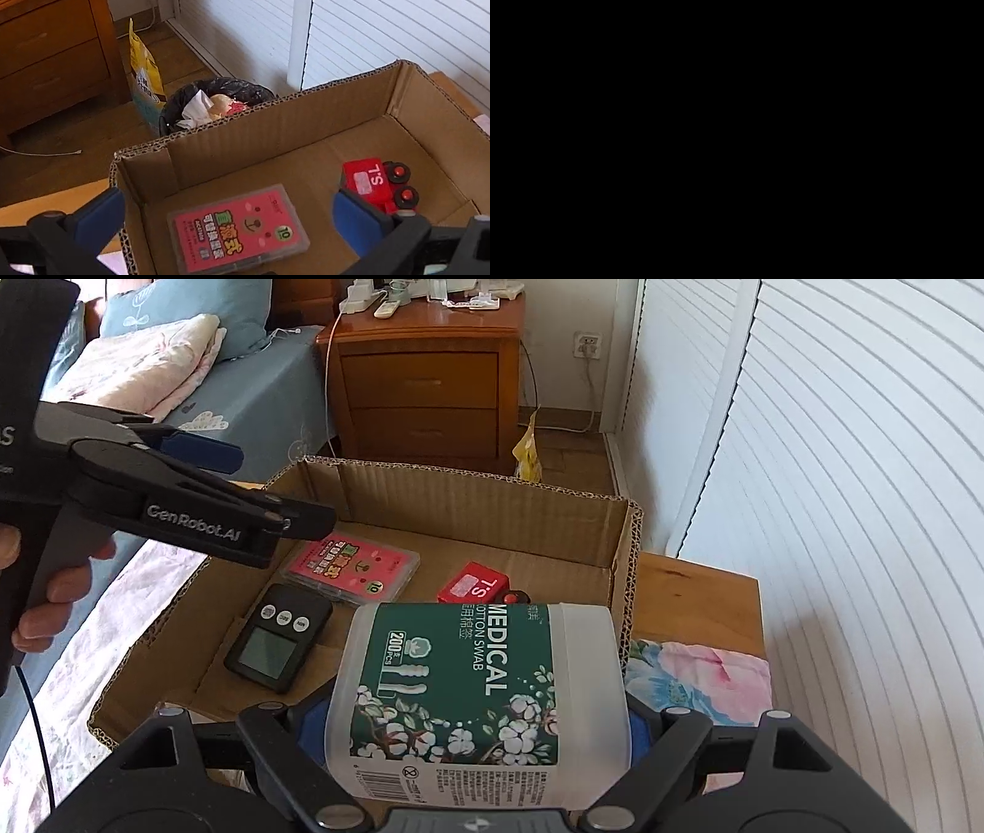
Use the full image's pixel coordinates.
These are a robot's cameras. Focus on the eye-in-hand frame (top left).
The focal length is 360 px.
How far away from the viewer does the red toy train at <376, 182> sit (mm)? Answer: Close to 234mm.
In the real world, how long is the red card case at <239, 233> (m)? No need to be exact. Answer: I'd say 0.09m.
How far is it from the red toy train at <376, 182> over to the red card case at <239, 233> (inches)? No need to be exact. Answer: Somewhere around 4in.
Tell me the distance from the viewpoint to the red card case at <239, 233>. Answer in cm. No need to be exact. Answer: Approximately 23cm.
